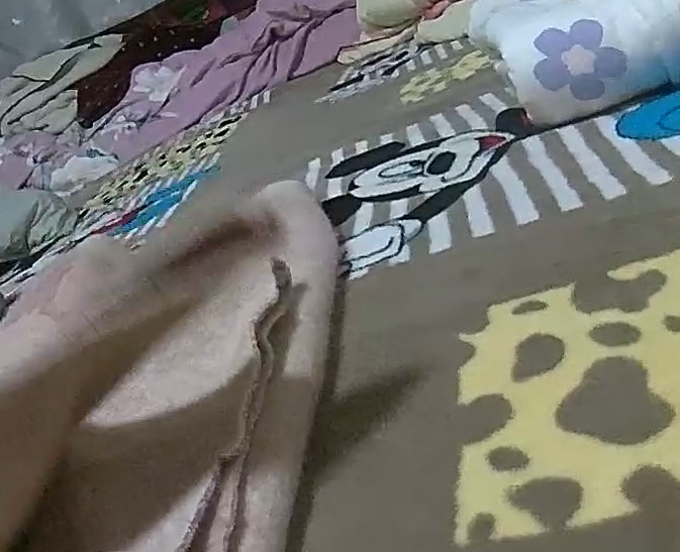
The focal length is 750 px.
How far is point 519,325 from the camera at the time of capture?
11.17 inches

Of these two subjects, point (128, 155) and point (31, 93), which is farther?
point (31, 93)

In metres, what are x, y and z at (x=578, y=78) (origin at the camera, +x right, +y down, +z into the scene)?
(0.148, -0.123, 0.435)

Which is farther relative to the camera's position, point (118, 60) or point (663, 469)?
point (118, 60)

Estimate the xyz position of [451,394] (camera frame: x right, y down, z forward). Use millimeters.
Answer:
(40, 41, 262)

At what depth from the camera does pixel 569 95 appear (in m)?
0.443

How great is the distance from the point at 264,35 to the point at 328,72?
21.1cm

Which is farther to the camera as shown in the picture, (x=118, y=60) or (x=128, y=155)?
(x=118, y=60)

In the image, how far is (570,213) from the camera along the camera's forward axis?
0.356m

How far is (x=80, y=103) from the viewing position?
60.12 inches

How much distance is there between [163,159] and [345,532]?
106.0cm

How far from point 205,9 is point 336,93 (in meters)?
0.914

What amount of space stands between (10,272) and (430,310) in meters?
0.785

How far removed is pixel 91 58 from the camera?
1652mm

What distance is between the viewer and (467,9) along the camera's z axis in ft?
3.159

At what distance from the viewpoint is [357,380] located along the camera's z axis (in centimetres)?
29.8

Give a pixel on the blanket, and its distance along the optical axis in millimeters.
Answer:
(659,197), 331 millimeters

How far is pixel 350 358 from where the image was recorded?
321mm
